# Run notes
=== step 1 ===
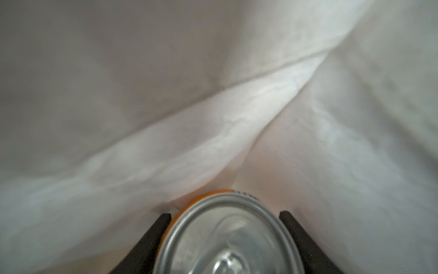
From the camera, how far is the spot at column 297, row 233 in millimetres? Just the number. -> 70
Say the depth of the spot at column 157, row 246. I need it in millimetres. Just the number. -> 76
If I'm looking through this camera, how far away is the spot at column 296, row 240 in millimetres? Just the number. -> 70
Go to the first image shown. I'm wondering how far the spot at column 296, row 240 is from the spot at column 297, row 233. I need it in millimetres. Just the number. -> 3
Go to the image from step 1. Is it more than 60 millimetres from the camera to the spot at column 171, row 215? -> yes
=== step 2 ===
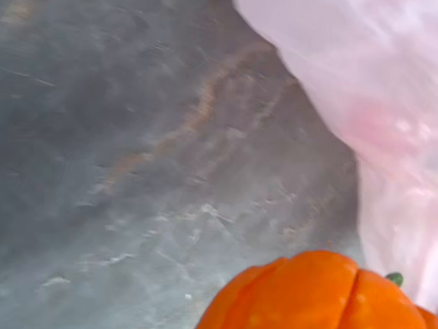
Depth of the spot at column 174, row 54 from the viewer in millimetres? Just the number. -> 281
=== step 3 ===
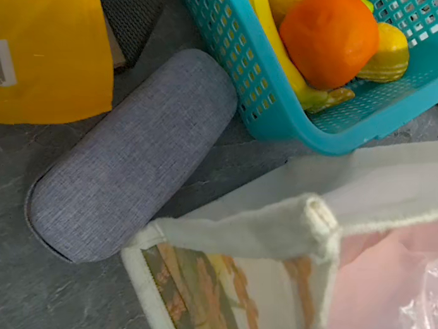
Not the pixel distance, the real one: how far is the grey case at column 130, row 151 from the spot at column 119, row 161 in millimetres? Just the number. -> 9
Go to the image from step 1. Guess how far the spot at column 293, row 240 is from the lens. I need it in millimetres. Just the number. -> 70
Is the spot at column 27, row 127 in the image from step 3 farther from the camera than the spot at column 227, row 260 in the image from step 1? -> yes
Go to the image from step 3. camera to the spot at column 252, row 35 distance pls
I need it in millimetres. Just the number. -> 254
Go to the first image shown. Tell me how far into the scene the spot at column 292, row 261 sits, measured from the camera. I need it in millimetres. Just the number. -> 63
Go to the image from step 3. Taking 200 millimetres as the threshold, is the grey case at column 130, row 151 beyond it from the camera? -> yes
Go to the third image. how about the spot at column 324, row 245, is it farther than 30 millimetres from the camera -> yes
